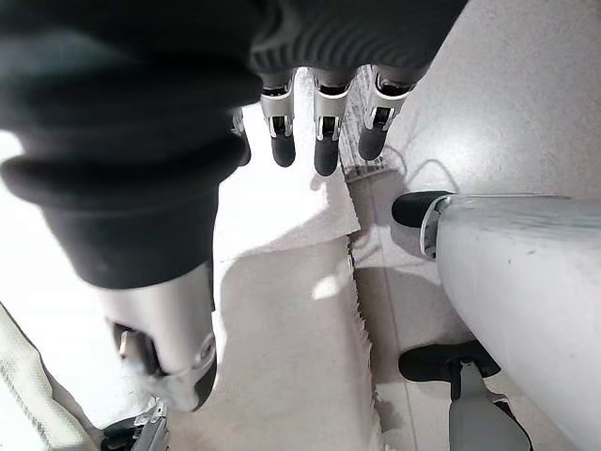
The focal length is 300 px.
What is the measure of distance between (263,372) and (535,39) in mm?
680

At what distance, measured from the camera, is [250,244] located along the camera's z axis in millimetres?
383

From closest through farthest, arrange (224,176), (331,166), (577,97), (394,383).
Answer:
(224,176), (331,166), (577,97), (394,383)

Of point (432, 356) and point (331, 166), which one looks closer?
point (331, 166)

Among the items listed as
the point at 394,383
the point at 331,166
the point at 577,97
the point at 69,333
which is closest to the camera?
the point at 331,166

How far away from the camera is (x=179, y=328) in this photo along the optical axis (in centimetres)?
7.0

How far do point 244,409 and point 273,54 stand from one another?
0.423m

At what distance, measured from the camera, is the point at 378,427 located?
0.493 meters

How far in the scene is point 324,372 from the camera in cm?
41.9

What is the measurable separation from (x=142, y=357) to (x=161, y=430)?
0.354 m

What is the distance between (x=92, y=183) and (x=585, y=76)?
28.90 inches

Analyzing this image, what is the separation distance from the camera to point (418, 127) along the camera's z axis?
53.8 centimetres

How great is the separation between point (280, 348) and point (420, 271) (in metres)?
0.339

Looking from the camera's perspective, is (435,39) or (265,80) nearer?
(435,39)

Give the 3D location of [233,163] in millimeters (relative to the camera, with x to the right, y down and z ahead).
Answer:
(-12, -17, 65)

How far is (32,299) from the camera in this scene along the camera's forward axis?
0.325 m

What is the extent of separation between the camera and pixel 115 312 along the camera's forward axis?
2.61 inches

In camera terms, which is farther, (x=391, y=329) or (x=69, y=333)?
(x=391, y=329)

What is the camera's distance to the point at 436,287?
584 mm

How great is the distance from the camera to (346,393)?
0.432 meters

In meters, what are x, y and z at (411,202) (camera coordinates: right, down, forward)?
(0.233, -0.068, 0.550)

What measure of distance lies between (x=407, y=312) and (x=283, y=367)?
322mm

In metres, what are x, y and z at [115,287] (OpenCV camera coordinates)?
(-0.036, 0.010, 0.062)
